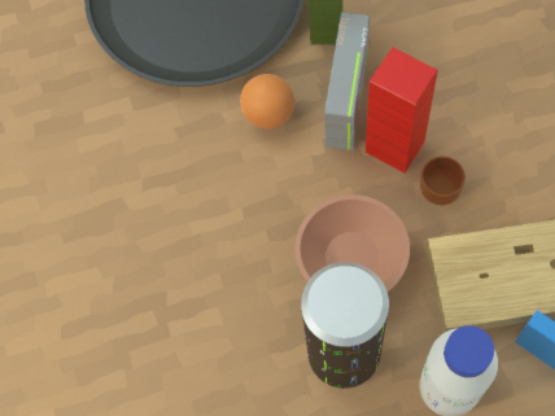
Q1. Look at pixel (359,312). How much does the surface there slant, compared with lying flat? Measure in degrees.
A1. 0 deg

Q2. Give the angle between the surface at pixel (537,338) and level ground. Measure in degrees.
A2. 89 deg

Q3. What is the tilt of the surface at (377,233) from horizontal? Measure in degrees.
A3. 45 deg

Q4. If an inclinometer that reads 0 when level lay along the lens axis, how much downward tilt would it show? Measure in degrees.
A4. 67 deg

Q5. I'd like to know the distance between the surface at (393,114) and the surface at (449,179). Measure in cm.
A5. 9.6 centimetres

